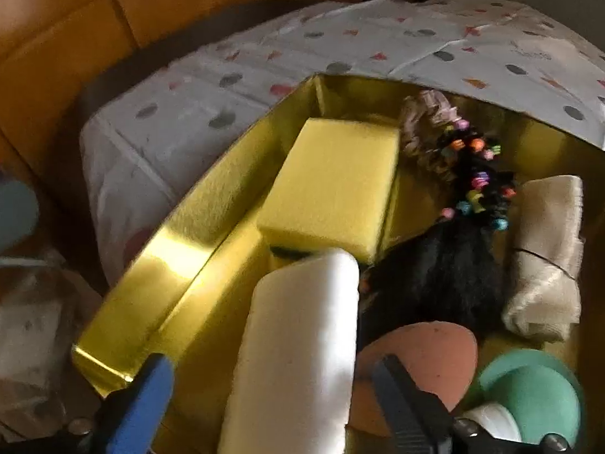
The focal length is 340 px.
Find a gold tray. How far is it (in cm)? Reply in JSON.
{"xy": [141, 279], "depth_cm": 17.7}
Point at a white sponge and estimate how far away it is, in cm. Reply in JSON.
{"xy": [295, 368], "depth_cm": 13.6}
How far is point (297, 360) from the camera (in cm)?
13.7
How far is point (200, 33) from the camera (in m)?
0.585
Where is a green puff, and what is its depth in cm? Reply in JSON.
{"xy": [540, 398], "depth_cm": 10.5}
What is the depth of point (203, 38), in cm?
55.1
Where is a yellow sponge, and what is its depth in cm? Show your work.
Position in the image: (338, 181)
Opposite edges: (276, 177), (391, 197)
Apparent size = sqrt((391 - 276)^2 + (197 - 177)^2) = 117 px
Actual size ≈ 7.2 cm
Depth = focal length * actual size / apparent size = 340 * 7.2 / 117 = 20.9 cm
